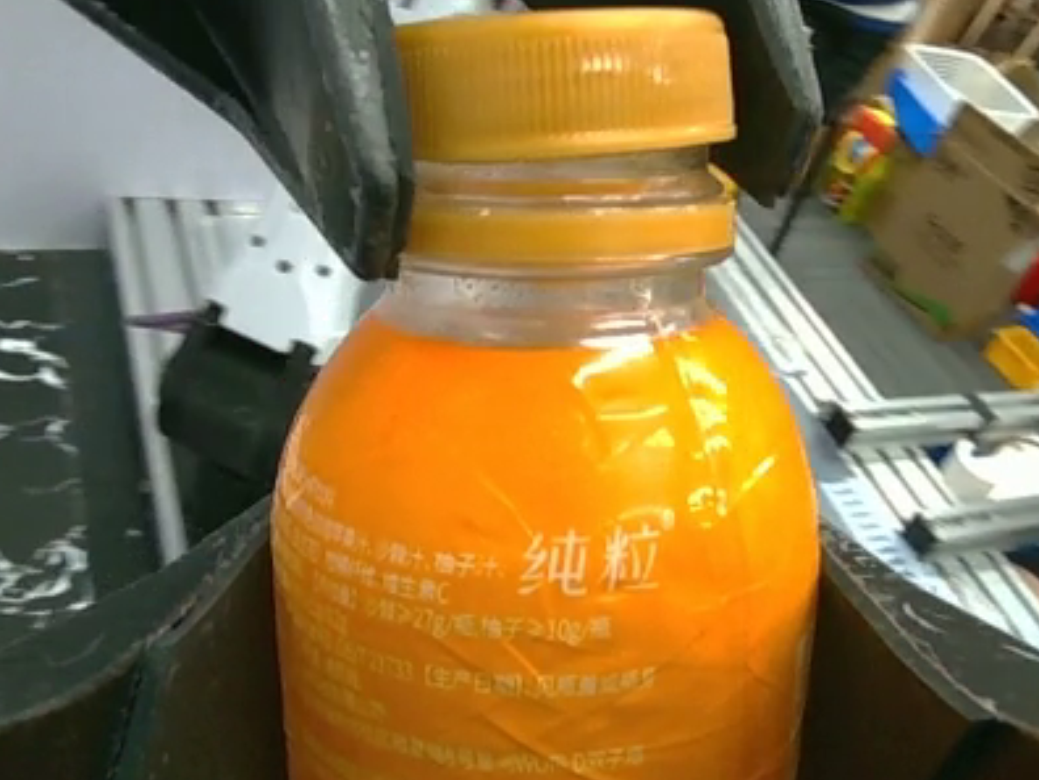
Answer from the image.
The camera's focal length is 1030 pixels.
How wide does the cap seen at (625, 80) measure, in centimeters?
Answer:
1.2 centimeters
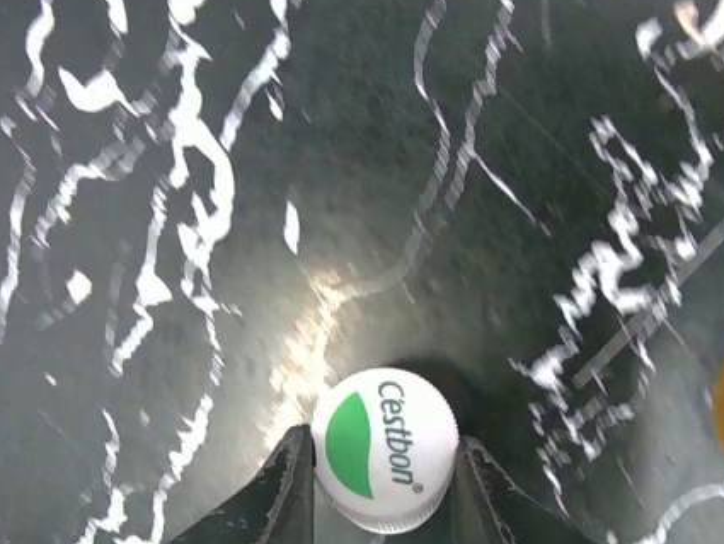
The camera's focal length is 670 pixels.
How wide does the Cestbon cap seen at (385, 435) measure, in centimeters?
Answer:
2.8 centimeters
